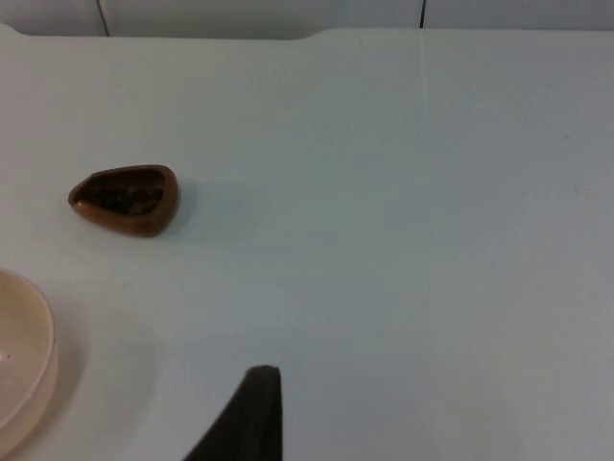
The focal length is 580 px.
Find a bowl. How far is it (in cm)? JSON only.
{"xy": [29, 351], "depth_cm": 43.5}
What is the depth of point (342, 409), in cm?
40.7
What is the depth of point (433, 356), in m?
0.432
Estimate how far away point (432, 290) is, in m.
0.471
